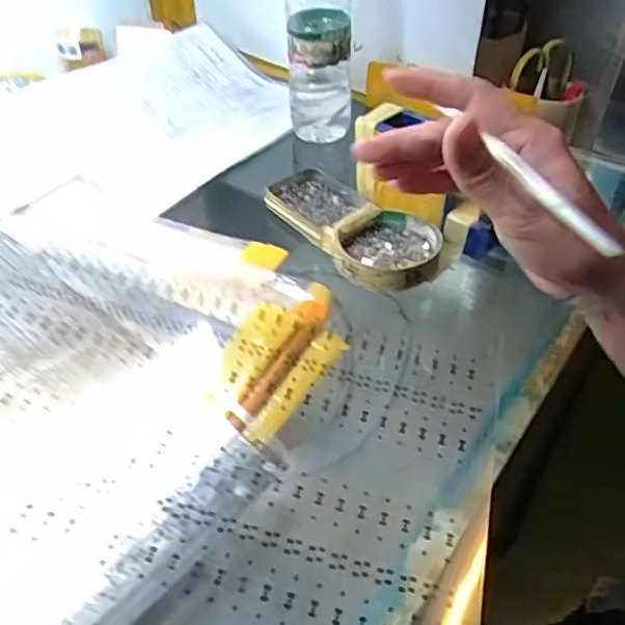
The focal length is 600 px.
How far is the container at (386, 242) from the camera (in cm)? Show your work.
Edges: (331, 246), (443, 246)
True size ~ 9.1 cm
Size in pixels = 443 - 331 = 112 px
Depth = focal length * true size / size in pixels = 600 * 9.1 / 112 = 48.8 cm
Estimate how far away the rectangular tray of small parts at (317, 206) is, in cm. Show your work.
Edges: (265, 191), (330, 242)
True size ~ 7.6 cm
Size in pixels = sqrt((330 - 265)**2 + (242 - 191)**2) = 83 px
Depth = focal length * true size / size in pixels = 600 * 7.6 / 83 = 54.9 cm
